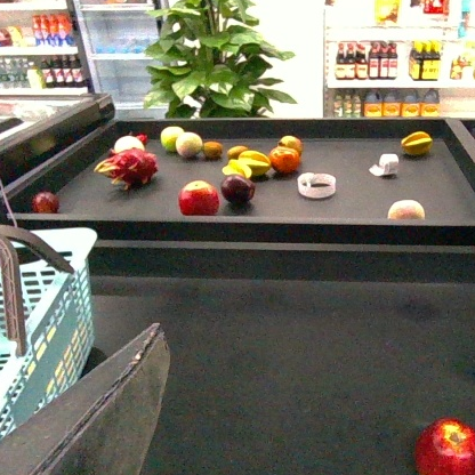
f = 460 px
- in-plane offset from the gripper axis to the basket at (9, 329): 29 centimeters left / 23 centimeters down
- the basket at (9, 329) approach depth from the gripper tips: 25 centimeters
